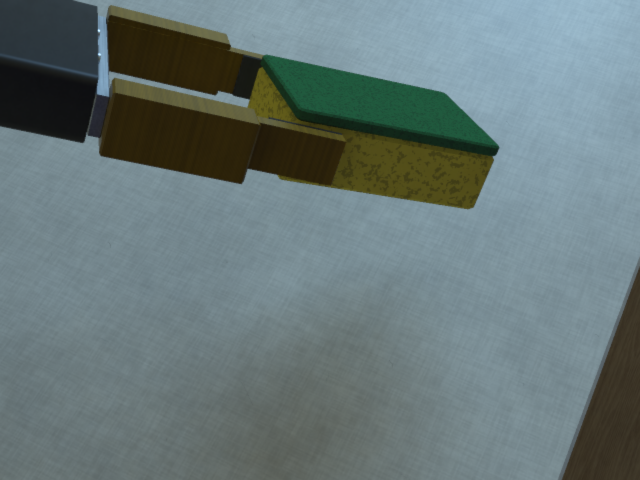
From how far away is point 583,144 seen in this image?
620 mm

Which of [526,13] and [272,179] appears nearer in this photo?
[272,179]

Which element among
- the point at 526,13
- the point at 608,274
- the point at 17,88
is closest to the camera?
the point at 17,88

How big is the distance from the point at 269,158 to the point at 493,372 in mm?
192

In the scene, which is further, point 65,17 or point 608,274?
point 608,274

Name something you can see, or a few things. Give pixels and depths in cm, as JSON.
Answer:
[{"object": "sponge", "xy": [381, 131], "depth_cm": 45.9}]

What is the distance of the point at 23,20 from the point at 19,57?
48 millimetres

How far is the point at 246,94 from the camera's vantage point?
520mm

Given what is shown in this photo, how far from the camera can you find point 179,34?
0.500m

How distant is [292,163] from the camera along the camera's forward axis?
17.41 inches

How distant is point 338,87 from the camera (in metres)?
0.487

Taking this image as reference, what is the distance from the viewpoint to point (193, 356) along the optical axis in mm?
552

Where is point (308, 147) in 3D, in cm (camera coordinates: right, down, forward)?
(-0.5, -4.2, 44.0)

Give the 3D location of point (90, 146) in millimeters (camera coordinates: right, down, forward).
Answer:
(-150, -61, 634)

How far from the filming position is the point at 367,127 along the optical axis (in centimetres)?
45.6

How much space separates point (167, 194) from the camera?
612 millimetres

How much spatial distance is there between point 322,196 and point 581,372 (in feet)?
0.618

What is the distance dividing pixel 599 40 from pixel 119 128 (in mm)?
390
